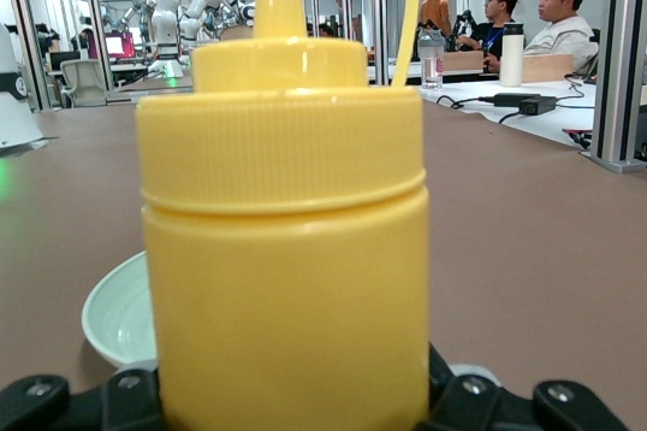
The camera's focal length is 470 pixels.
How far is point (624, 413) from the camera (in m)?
0.221
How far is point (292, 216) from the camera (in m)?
0.074
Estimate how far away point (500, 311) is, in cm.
30.9
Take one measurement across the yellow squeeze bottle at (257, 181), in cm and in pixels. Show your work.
Real size ≈ 5.0 cm
Endpoints: (143, 189), (424, 171)
Apparent size = √((424 - 143)² + (189 - 171)²) = 282 px
